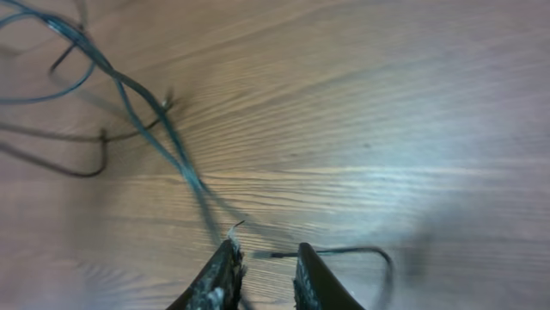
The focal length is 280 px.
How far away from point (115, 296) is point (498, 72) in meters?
0.64

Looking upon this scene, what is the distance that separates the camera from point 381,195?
311mm

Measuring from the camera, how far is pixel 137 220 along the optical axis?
485 millimetres

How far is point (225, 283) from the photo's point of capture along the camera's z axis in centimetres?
6.6

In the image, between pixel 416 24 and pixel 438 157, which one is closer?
pixel 438 157

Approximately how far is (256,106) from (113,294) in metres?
0.42

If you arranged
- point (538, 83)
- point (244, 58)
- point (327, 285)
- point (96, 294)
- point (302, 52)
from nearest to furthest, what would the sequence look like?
point (327, 285), point (538, 83), point (302, 52), point (244, 58), point (96, 294)

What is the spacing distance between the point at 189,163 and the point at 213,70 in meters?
0.16

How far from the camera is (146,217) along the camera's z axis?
1.562 feet

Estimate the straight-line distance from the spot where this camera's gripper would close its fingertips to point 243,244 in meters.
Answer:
0.30

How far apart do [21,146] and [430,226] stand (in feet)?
3.10

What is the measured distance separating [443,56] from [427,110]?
2.45 inches

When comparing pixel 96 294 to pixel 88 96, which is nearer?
pixel 96 294

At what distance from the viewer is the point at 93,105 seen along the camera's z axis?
603mm

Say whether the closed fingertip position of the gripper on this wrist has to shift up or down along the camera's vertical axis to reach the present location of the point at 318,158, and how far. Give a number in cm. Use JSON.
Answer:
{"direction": "up", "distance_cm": 2.9}

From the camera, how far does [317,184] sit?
0.35 m

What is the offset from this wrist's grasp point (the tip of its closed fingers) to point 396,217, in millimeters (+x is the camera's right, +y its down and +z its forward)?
(135, 34, 206)

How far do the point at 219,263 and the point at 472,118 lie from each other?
309 mm

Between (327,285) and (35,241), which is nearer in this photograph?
(327,285)

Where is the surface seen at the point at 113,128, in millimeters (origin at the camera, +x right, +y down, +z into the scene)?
(-317, -50, 555)

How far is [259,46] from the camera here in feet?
1.37

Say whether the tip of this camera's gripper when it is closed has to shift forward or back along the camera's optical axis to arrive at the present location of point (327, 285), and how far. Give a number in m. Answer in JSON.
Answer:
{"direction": "back", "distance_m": 0.031}

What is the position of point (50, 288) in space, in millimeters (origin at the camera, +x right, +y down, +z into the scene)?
(-465, 282, 578)

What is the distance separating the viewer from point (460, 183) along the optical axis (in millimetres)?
279

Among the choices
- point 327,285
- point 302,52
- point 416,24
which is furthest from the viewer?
point 302,52

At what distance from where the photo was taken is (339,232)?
1.069ft

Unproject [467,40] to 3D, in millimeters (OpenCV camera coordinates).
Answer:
(208, -121, 294)
